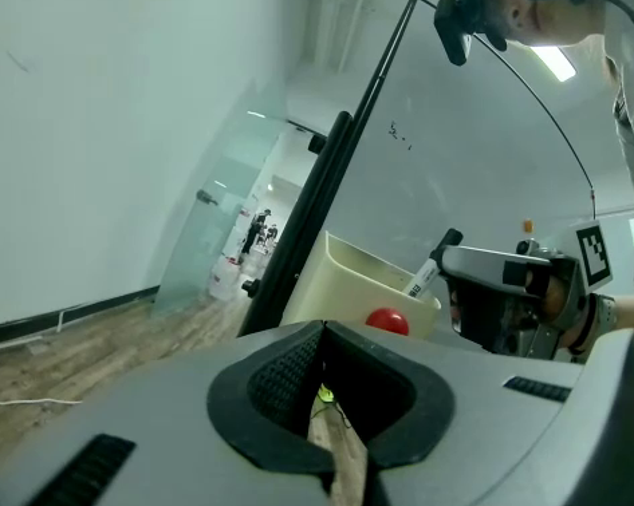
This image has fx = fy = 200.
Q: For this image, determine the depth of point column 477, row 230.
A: about 29.8 cm
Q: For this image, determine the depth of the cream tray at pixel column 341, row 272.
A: about 14.8 cm
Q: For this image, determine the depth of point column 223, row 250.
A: about 238.2 cm
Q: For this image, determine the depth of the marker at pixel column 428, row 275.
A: about 17.2 cm
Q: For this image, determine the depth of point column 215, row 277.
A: about 242.3 cm
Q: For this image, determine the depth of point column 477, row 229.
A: about 29.8 cm
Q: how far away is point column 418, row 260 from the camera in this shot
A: about 27.8 cm
